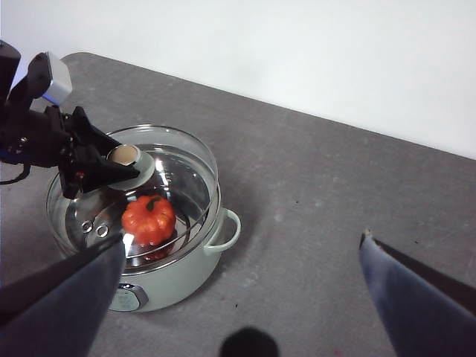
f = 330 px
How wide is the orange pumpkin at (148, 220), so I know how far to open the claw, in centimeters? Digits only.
7.4
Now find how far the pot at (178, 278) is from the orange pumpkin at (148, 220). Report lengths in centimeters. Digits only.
10.0
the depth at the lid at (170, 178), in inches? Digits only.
22.6
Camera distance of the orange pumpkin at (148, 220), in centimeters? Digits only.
49.8
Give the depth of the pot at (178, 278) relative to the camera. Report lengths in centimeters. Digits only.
45.3
